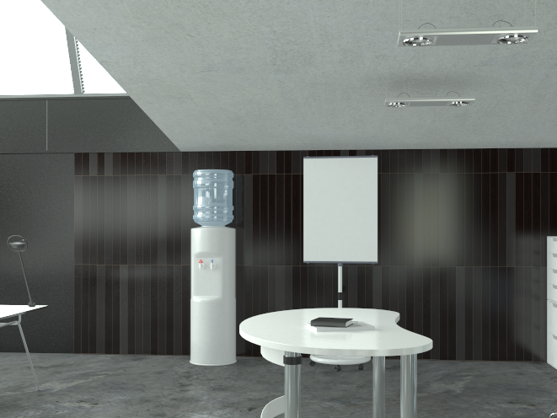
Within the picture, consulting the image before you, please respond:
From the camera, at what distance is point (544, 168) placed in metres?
6.90

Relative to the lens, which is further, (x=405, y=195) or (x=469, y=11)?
(x=405, y=195)

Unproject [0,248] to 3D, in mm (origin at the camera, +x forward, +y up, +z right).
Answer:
(7450, -391, -2767)

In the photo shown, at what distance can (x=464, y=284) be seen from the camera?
273 inches

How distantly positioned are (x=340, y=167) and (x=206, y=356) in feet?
6.82

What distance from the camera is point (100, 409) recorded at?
5.11 metres

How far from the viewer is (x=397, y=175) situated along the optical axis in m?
7.04

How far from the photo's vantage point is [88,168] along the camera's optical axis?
7361 millimetres

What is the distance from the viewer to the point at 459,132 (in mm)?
6468

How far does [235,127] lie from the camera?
644 cm

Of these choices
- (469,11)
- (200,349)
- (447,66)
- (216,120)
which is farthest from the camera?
(200,349)

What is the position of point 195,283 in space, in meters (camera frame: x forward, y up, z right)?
(6.81, -0.68, -0.75)

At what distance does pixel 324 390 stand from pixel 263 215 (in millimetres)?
2037

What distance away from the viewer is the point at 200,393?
5589 mm

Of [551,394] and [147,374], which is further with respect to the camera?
[147,374]

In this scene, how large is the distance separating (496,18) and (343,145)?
2.82 meters

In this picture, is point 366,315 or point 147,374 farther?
point 147,374

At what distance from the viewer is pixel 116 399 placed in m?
5.40

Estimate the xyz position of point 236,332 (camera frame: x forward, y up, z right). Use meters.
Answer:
(7.18, -1.19, -0.41)

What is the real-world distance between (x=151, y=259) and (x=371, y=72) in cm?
321

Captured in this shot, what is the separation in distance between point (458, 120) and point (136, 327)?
361 centimetres

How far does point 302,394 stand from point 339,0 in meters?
2.93

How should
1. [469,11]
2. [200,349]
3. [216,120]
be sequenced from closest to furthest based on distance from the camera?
1. [469,11]
2. [216,120]
3. [200,349]
